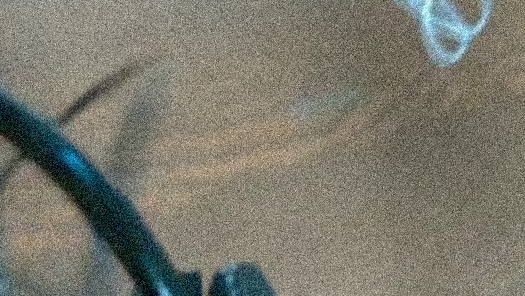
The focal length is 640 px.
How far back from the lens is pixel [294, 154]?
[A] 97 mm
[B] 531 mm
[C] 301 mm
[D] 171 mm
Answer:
B
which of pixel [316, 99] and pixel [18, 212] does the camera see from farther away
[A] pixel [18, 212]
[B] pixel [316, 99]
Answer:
B
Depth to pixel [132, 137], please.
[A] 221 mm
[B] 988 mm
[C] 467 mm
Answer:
C
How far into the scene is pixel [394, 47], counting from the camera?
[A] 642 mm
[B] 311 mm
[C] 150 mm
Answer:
A
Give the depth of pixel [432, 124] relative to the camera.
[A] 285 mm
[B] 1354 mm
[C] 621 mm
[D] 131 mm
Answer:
C
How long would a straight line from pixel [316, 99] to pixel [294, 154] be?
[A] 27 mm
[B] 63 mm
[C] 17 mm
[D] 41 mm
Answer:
B
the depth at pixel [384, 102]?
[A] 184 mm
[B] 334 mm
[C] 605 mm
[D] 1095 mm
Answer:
C
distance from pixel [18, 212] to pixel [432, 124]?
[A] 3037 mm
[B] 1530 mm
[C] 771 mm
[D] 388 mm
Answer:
D
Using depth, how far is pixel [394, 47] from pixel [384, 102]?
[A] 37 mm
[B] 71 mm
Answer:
B
